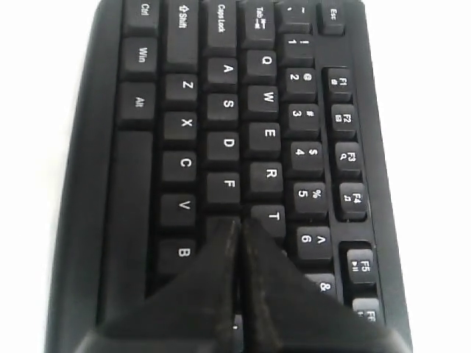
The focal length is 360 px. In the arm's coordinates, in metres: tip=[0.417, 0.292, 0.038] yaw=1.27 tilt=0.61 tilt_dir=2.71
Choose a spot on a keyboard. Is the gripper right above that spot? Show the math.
Keyboard: at (231, 109)
Going straight down, the gripper lands at: (231, 260)
Offset right in the image ~ -0.001 m
Offset up in the image ~ 0.066 m
Image right, in the arm's axes = (cos(yaw), sin(yaw)) = (cos(1.27), sin(1.27)) = (0.296, 0.955)
Image up, in the arm's axes = (-sin(yaw), cos(yaw)) = (-0.955, 0.296)
Move = offset right * image right + offset up * image up = -0.001 * (0.296, 0.955) + 0.066 * (-0.955, 0.296) = (-0.063, 0.019) m
Goal = tip + move = (0.417, 0.292) + (-0.063, 0.019) = (0.354, 0.311) m
Length of the move = sqrt((-0.063)**2 + 0.019**2) = 0.066 m
Lined up (within 0.02 m)? 0.066 >= 0.02, so no
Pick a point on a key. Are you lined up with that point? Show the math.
Key: at (180, 40)
Going straight down, the gripper lands at: (231, 260)
Offset right in the image ~ -0.026 m
Offset up in the image ~ 0.100 m
Image right, in the arm's axes = (cos(yaw), sin(yaw)) = (cos(1.27), sin(1.27)) = (0.296, 0.955)
Image up, in the arm's axes = (-sin(yaw), cos(yaw)) = (-0.955, 0.296)
Move = offset right * image right + offset up * image up = -0.026 * (0.296, 0.955) + 0.100 * (-0.955, 0.296) = (-0.103, 0.005) m
Goal = tip + move = (0.417, 0.292) + (-0.103, 0.005) = (0.314, 0.297) m
Length of the move = sqrt((-0.103)**2 + 0.005**2) = 0.103 m
Lined up (within 0.02 m)? 0.103 >= 0.02, so no
